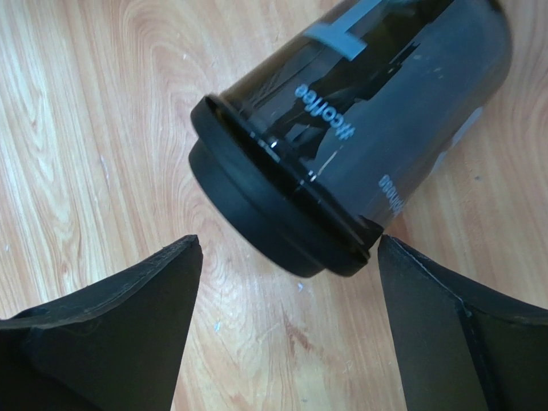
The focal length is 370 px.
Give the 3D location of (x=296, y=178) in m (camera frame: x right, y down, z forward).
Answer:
(0.007, -0.008, 0.105)

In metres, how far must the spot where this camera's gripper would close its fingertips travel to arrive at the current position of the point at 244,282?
0.06

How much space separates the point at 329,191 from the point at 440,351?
0.05 meters

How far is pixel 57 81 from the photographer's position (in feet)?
0.71

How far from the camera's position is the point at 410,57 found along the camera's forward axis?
11.4 centimetres

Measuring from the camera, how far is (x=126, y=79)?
208 mm

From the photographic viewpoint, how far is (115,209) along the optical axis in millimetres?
216

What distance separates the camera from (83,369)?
69 mm

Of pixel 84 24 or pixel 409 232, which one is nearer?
pixel 409 232

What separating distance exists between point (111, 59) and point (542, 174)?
233 mm

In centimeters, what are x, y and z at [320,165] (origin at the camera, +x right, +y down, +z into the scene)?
(1.4, -1.2, 10.5)

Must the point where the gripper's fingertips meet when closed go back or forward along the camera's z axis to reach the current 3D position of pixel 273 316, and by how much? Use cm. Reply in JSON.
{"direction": "forward", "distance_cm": 5.3}

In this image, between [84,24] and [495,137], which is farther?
[84,24]

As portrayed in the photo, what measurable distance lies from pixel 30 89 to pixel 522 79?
0.27m

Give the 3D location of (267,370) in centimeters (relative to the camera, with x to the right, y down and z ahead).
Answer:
(-0.3, 9.2, 20.5)

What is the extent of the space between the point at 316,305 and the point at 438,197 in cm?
8.4

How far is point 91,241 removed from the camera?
22.1 centimetres

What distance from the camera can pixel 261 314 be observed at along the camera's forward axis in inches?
8.01

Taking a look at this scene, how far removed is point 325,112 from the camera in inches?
4.21

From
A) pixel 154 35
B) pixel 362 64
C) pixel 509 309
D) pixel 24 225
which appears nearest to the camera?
pixel 509 309

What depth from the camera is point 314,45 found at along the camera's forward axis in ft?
0.38

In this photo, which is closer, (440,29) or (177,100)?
(440,29)

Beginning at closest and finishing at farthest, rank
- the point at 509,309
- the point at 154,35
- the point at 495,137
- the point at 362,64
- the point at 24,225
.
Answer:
the point at 509,309 → the point at 362,64 → the point at 495,137 → the point at 154,35 → the point at 24,225

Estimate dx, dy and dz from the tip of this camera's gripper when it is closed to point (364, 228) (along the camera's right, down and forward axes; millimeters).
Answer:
(23, -10, -35)

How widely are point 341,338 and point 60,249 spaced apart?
0.17 meters

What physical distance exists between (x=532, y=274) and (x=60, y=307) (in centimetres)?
19.6

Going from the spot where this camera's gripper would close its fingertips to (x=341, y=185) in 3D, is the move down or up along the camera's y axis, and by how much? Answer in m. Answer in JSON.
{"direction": "up", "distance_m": 0.022}
